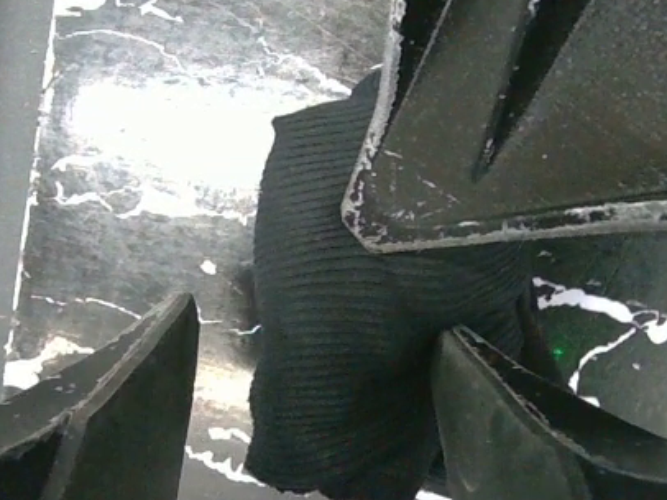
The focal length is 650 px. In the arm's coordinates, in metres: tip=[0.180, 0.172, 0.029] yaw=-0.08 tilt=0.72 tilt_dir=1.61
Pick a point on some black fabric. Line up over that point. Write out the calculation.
Black fabric: at (354, 319)
Going straight down, the gripper lands at: (307, 332)
Gap right in the image ≈ 0.011 m
Gap up in the image ≈ 0.009 m
Image right, in the arm's axes = (cos(yaw), sin(yaw)) = (cos(-0.08), sin(-0.08)) = (0.997, -0.080)
Image up, in the arm's axes = (-sin(yaw), cos(yaw)) = (0.080, 0.997)
Move = gap right × image right + gap up × image up = 0.011 × (0.997, -0.080) + 0.009 × (0.080, 0.997) = (0.012, 0.008) m
Target = tip + move = (0.180, 0.172) + (0.012, 0.008) = (0.192, 0.180) m
Length of the move = √(0.012² + 0.008²) = 0.014 m
Already lined up (within 0.02 m)? 0.014 < 0.02, so yes
